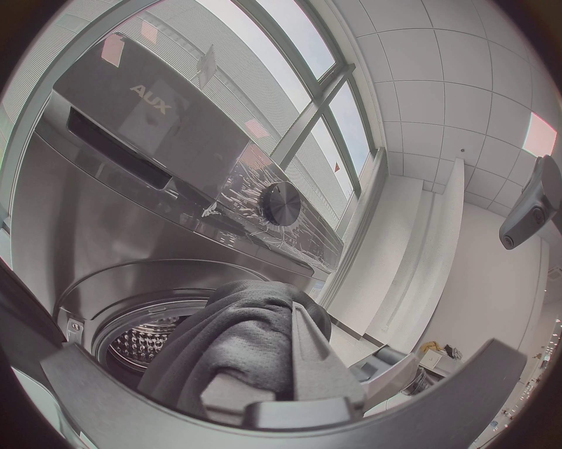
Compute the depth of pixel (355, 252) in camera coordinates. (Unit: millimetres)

~2109mm

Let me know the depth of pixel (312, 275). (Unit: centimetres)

~33.9cm

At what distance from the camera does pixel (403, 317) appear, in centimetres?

~158.8cm

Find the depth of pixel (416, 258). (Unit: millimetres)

~1772mm

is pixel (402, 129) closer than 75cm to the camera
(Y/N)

N

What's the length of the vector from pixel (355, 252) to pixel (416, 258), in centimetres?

~98.8cm

